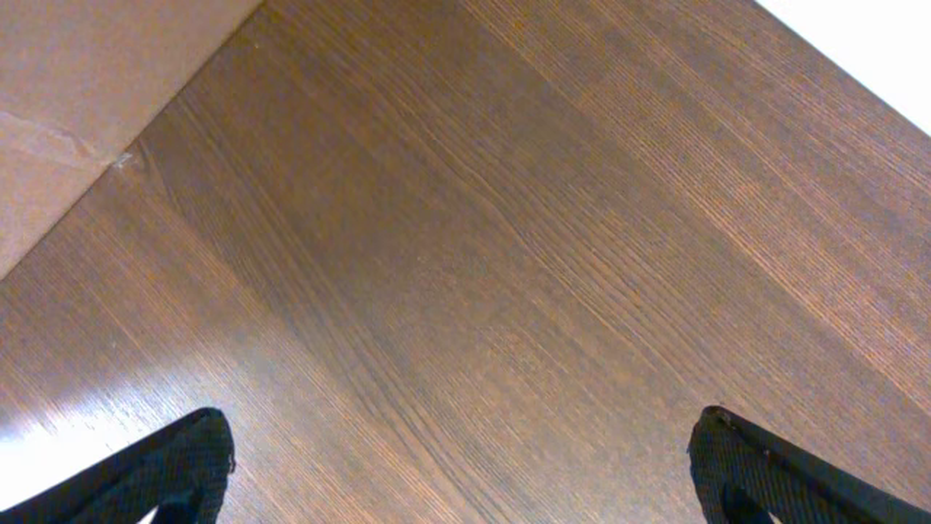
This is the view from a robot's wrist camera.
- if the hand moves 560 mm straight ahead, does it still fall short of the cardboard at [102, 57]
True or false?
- false
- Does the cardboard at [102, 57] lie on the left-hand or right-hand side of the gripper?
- left
